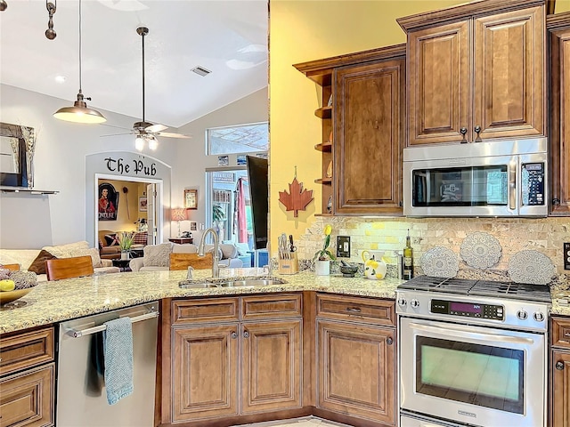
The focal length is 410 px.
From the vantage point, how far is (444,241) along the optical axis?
3.02 metres

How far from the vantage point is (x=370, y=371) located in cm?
261

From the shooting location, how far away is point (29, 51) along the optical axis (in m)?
5.43

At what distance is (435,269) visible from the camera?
3.01 meters

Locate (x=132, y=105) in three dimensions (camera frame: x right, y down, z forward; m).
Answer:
(-2.88, -2.04, 7.78)

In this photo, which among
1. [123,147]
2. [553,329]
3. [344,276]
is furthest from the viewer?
[123,147]

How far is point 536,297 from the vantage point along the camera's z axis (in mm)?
2258

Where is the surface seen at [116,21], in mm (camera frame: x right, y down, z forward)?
(-2109, -2399, 5148)

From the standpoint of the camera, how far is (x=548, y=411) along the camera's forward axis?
2154mm

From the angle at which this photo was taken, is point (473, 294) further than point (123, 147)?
No

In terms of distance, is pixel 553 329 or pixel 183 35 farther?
pixel 183 35

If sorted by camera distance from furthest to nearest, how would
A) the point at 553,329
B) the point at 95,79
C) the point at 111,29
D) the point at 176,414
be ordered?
the point at 95,79 → the point at 111,29 → the point at 176,414 → the point at 553,329

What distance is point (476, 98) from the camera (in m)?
2.55

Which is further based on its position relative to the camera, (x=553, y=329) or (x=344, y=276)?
(x=344, y=276)

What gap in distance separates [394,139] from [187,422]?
2.31 metres

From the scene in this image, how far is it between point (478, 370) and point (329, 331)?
0.91 m

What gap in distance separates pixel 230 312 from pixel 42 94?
5.90 meters

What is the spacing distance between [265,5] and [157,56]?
6.63 ft

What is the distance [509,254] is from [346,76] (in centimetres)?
170

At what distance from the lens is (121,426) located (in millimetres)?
2291

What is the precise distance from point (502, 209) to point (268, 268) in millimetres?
1819

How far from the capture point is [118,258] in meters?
8.96

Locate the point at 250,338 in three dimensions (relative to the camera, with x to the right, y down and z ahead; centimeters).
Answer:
(-22, 82, 269)
